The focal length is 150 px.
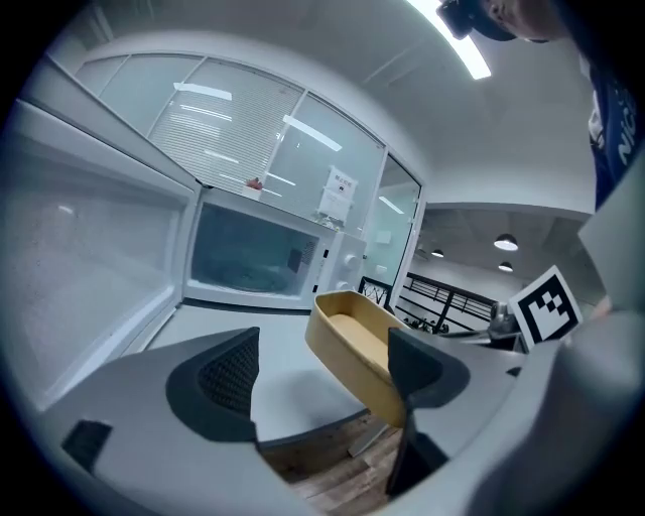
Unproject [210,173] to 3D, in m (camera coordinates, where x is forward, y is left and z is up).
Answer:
(0.891, 0.842, 0.617)

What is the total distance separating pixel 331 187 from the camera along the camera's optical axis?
1357 mm

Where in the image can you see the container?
[355, 348]

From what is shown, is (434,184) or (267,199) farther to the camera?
(434,184)

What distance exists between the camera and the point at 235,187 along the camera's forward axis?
1.00 m

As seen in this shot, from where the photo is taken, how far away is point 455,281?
11.913 feet

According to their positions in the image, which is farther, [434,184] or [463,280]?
[463,280]

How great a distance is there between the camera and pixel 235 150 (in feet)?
3.06

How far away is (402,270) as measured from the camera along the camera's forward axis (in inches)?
82.23

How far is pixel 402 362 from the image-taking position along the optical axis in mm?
65

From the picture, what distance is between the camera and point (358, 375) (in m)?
0.10

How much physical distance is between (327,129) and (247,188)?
1343mm

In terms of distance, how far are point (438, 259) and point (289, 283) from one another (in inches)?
211.68

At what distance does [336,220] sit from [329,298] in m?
1.33

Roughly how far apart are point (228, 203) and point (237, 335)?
295 mm

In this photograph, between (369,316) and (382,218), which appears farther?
(382,218)

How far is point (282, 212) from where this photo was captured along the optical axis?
1.083 ft

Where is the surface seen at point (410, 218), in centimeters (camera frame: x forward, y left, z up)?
(209.1, -131.6, 58.8)
